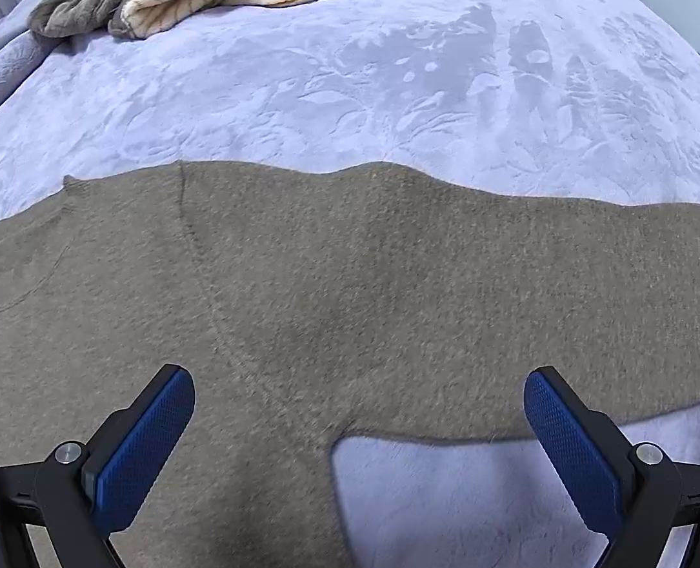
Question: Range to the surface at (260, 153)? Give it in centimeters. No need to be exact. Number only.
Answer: 25

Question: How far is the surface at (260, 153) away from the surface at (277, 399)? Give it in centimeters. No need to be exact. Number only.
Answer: 16

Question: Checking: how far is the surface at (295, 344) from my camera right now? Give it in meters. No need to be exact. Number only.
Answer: 0.18

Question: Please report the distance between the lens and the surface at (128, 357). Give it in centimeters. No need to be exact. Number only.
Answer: 19

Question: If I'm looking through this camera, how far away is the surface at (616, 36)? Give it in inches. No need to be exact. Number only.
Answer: 11

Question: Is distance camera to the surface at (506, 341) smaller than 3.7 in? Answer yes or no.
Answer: No.

